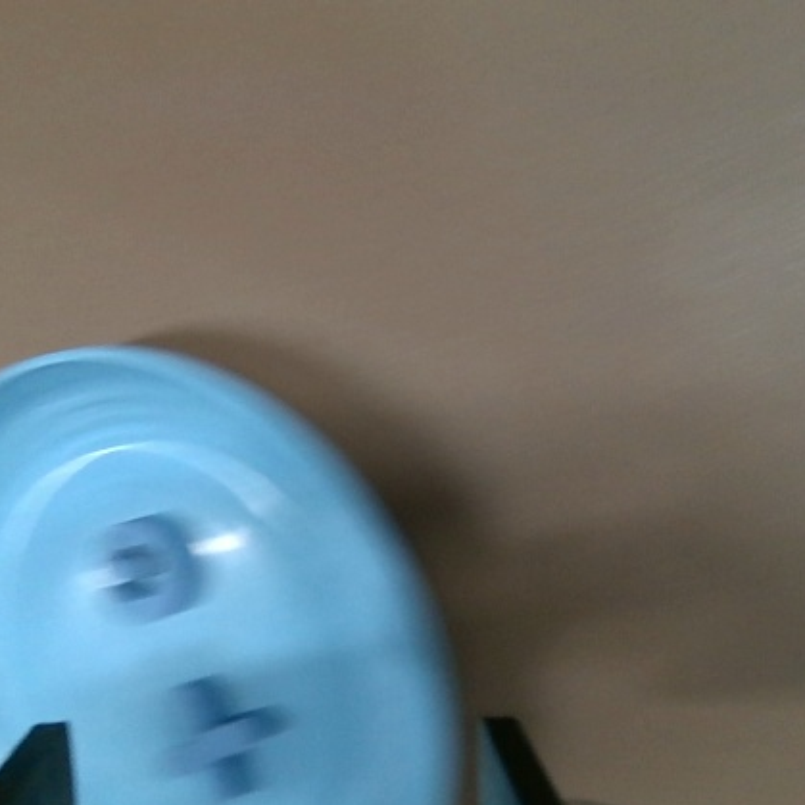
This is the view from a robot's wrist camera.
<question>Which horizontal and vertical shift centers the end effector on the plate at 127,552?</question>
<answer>4.9 cm left and 2.6 cm up, roughly.</answer>
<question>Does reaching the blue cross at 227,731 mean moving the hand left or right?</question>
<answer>Going by the photo, left.</answer>
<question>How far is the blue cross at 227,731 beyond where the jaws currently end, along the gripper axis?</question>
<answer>5.2 cm in the pointing direction.</answer>
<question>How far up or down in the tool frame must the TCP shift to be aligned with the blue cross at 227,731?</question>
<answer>The gripper should go 2.5 cm down.</answer>
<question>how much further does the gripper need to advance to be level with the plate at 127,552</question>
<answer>Roughly 6.6 cm.</answer>
